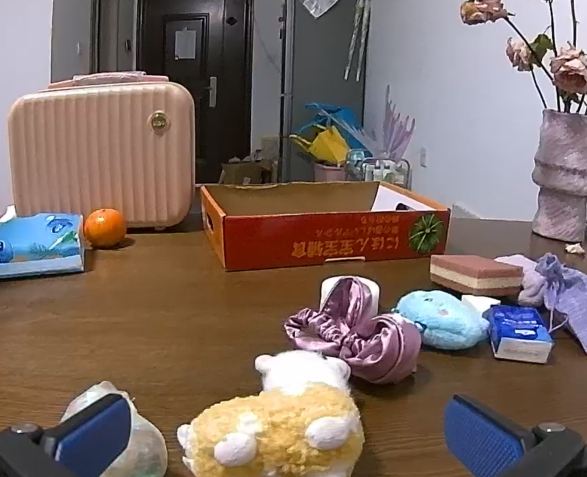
1. Which one's further back, the open red cardboard box at pixel (x=325, y=225) or the yellow-and-white plush sheep at pixel (x=274, y=439)? Reply in plain English.
In this photo, of the open red cardboard box at pixel (x=325, y=225) and the yellow-and-white plush sheep at pixel (x=274, y=439), the more distant one is the open red cardboard box.
2. Of the spot at (x=192, y=130) and the spot at (x=194, y=2), which one is farther from the camera? Reply in plain English.
Between the spot at (x=194, y=2) and the spot at (x=192, y=130), the one lying at greater depth is the spot at (x=194, y=2).
3. Tell me: the spot at (x=245, y=168) or the spot at (x=262, y=472), which is nearer the camera? Reply in plain English.
Depth-wise, of the spot at (x=245, y=168) and the spot at (x=262, y=472), the nearer is the spot at (x=262, y=472).
4. I want to know how far the spot at (x=121, y=342) is from the camera. Reply in plain English.
In this image, the depth of the spot at (x=121, y=342) is roughly 17.0 inches.
5. Report the point-to-point distance between the yellow-and-white plush sheep at pixel (x=274, y=439) and the open red cardboard box at pixel (x=325, y=225). Reply in plain English.
The Euclidean distance from the yellow-and-white plush sheep at pixel (x=274, y=439) to the open red cardboard box at pixel (x=325, y=225) measures 16.0 inches.
6. Is the spot at (x=127, y=10) more in the foreground than the spot at (x=108, y=103)? True or false?
false
7. How far is the spot at (x=192, y=130) away from the spot at (x=127, y=10)? Reply in plain English.
Measured point to point, the spot at (x=192, y=130) and the spot at (x=127, y=10) are 167.0 inches apart.
